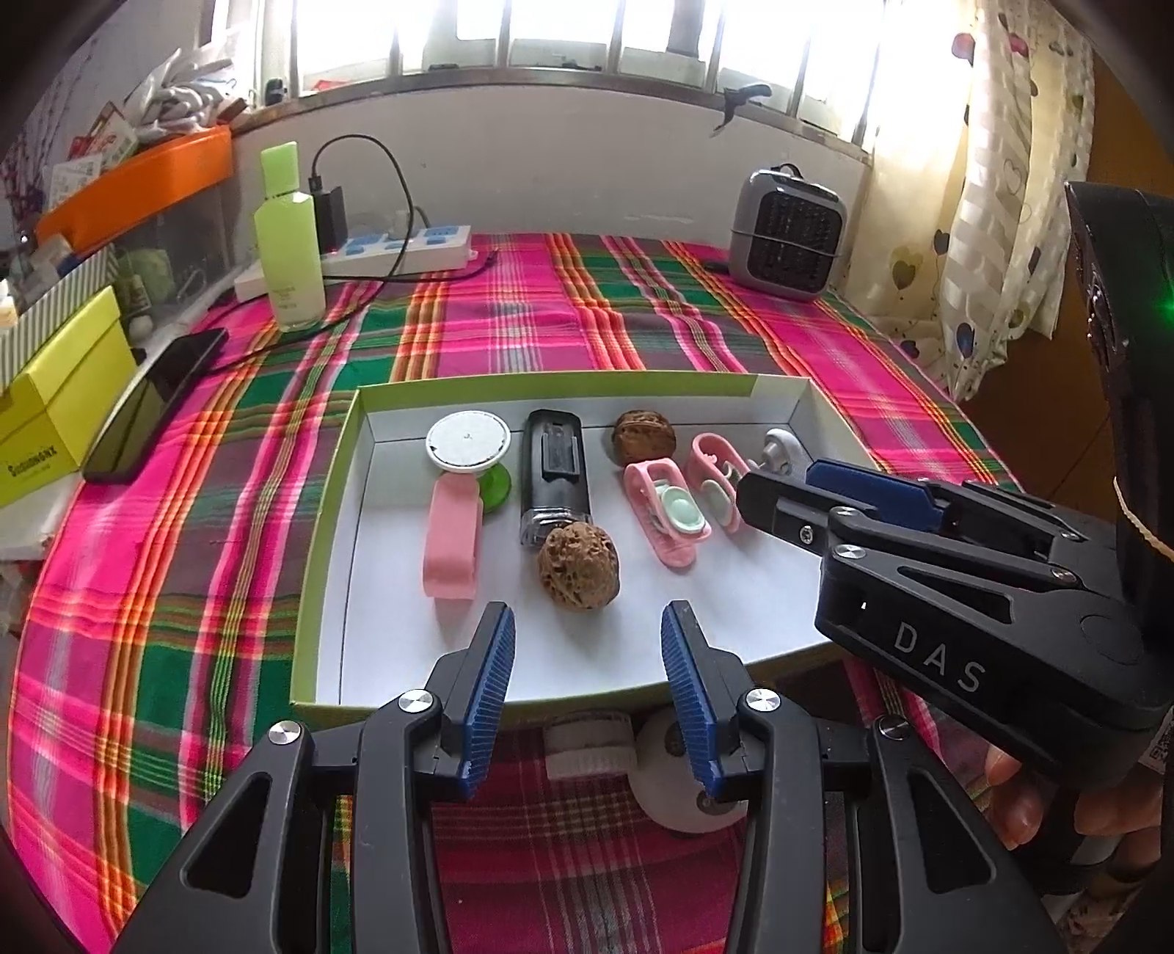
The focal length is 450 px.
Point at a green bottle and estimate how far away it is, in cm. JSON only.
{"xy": [287, 233], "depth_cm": 23.6}
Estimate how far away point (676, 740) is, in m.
0.12
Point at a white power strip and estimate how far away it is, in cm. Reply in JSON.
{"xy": [446, 246], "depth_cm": 35.8}
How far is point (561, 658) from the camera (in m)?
0.15
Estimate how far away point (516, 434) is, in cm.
22.4
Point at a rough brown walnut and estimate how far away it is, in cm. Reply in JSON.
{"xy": [577, 558], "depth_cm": 14.9}
